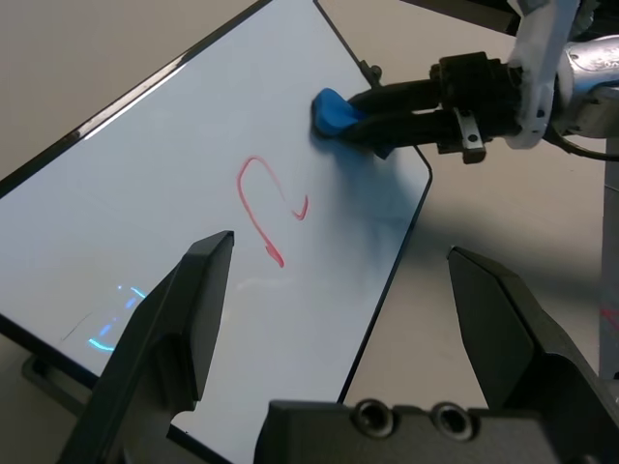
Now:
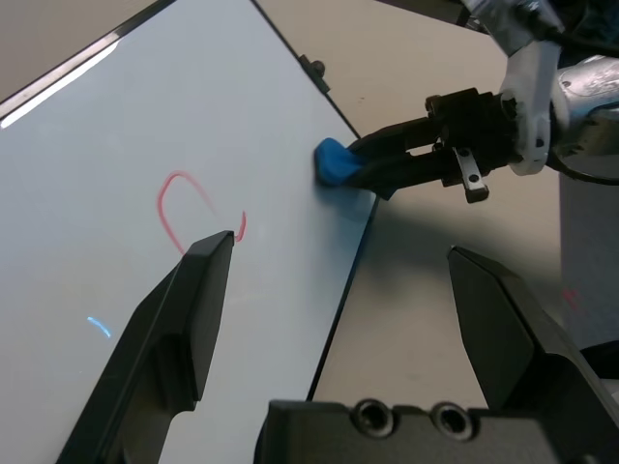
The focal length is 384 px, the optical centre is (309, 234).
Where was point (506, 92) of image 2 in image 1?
moved
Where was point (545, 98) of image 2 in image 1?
moved
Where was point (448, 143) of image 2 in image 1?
moved
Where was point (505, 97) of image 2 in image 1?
moved
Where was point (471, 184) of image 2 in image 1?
moved
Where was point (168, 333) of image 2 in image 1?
on the gripper
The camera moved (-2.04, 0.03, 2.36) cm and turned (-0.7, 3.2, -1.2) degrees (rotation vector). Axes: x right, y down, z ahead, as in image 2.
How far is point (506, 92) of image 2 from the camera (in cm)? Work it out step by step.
In image 1: it moved, so can't triangulate
Estimated depth ≈ 25.2 cm
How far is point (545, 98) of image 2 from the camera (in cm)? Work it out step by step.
In image 1: it moved, so can't triangulate
Estimated depth ≈ 23.3 cm
